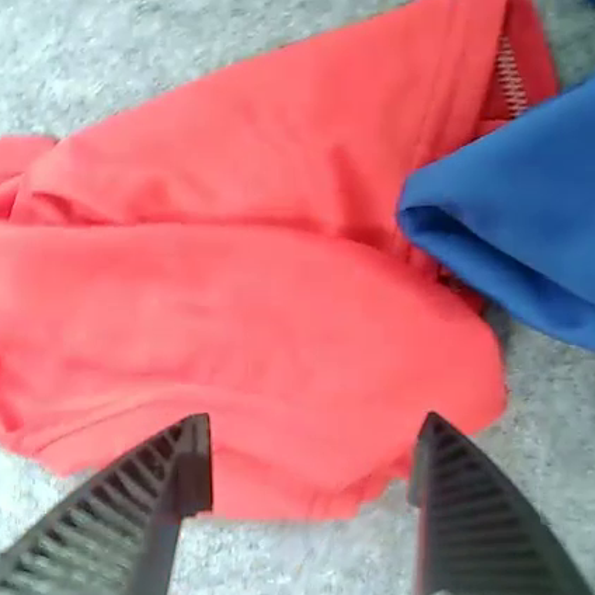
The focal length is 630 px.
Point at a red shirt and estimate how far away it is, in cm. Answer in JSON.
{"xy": [208, 296], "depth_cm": 22.5}
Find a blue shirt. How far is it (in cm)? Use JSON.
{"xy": [585, 225], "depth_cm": 18.7}
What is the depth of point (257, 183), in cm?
23.1
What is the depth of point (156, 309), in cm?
23.2
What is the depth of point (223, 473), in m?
0.249
